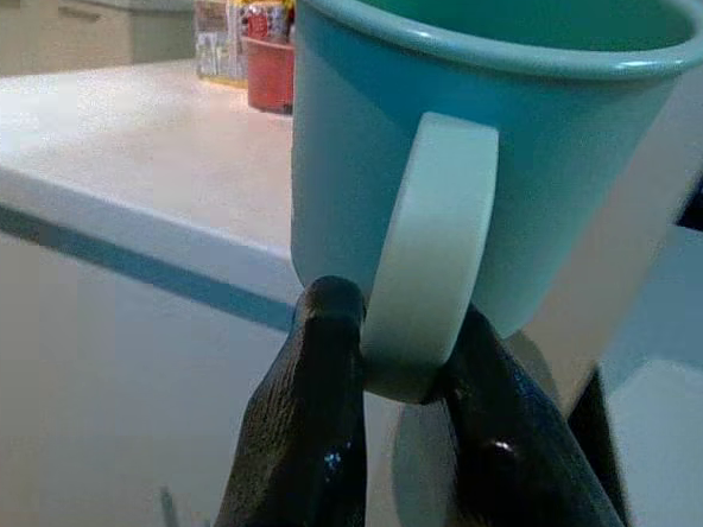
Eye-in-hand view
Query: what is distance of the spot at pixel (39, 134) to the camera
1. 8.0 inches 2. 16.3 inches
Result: 2
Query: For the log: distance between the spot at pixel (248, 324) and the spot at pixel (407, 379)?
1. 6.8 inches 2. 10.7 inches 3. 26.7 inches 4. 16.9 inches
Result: 2
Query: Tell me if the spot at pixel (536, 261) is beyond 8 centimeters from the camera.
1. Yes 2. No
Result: 1
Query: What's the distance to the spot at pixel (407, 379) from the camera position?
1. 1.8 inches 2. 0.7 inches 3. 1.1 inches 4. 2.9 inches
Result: 4
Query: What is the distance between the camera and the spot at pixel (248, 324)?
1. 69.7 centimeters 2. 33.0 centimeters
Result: 2
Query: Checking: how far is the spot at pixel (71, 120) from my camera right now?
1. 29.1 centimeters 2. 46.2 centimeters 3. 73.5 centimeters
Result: 2
